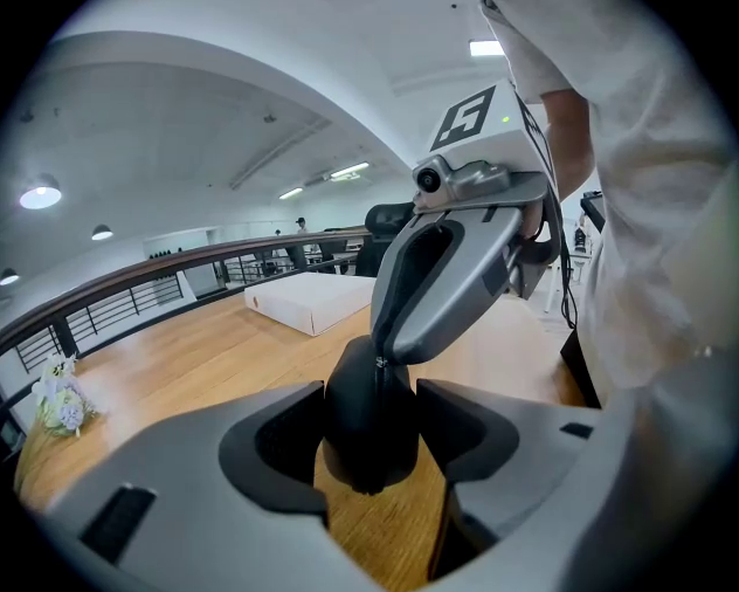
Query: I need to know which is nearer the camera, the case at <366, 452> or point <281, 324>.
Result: The case at <366, 452> is nearer the lens.
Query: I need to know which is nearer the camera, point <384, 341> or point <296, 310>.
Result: Point <384, 341> is nearer the lens.
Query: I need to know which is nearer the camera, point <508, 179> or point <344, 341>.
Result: Point <508, 179> is nearer the lens.
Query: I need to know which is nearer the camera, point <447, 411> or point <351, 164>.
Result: Point <447, 411> is nearer the lens.
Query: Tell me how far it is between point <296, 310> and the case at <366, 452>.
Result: ~29.0cm
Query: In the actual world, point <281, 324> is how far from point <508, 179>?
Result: Close to 42.2cm.
